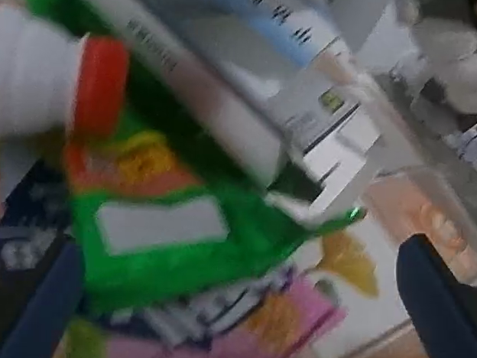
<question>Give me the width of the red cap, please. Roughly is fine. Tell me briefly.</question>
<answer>The red cap measures 19 mm across.</answer>
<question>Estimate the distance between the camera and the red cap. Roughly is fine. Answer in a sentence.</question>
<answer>From where the picture was taken, the red cap is about 176 mm away.</answer>
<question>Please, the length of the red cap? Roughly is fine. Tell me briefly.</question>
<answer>The length of the red cap is about 40 mm.</answer>
